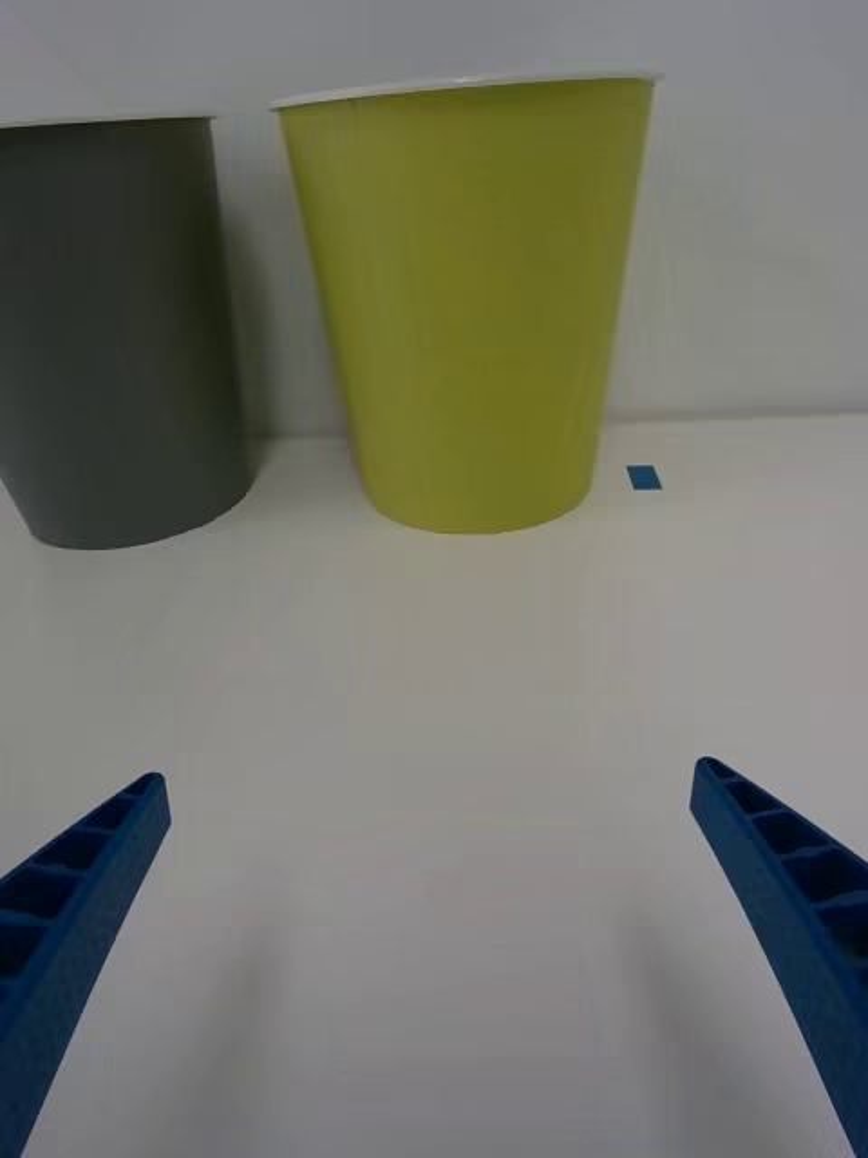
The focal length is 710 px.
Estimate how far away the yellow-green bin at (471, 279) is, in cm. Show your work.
Real size ≈ 22.7 cm
Edge pixels: (463, 83), (497, 530)
Size in the image = sqrt((497 - 463)^2 + (530 - 83)^2) = 448 px
Depth = focal length * real size / size in the image = 710 * 22.7 / 448 = 36.0 cm
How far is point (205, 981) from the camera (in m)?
0.215
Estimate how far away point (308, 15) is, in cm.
43.1
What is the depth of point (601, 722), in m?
0.295
